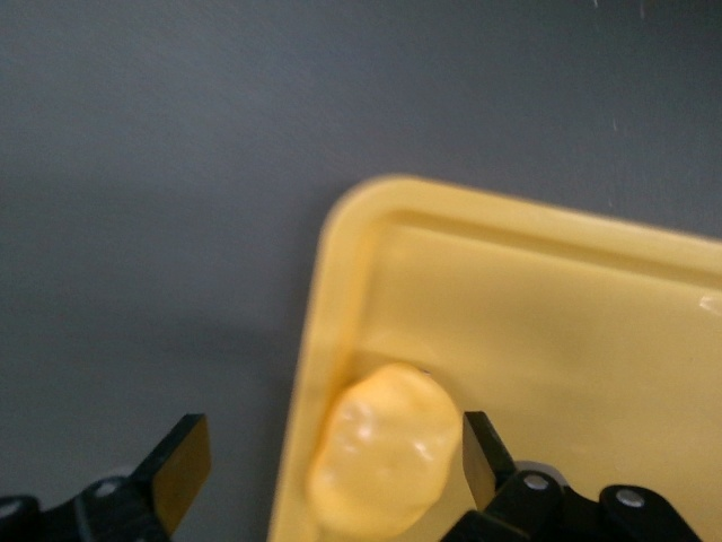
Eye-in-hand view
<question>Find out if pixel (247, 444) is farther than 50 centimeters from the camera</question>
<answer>no</answer>
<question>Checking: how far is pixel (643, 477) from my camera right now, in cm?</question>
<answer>~25.6 centimeters</answer>
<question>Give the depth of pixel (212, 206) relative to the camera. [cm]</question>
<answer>~23.9 centimeters</answer>
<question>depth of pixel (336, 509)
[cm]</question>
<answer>~21.7 centimeters</answer>
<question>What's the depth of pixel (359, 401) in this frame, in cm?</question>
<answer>~22.0 centimeters</answer>
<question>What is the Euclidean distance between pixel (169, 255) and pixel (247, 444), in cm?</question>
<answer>~12.4 centimeters</answer>
